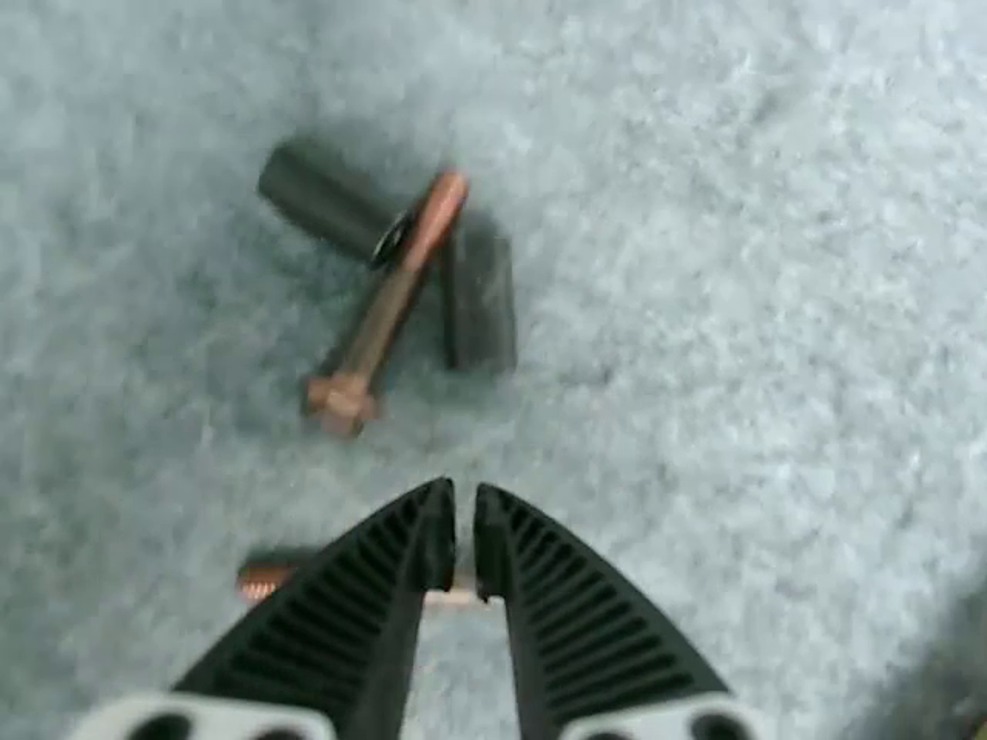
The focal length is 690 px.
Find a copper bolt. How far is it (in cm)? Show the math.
Position in the image: (341, 400)
Edge pixels: (325, 424), (464, 203)
Size in the image = √((464 - 325)² + (424 - 203)²) = 261 px
Physical size ≈ 6.6 cm
Distance from the camera = focal length · physical size / size in the image = 690 · 6.6 / 261 = 17.4 cm
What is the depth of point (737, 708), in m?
0.07
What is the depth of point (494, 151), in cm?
18.8
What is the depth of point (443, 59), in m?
0.19
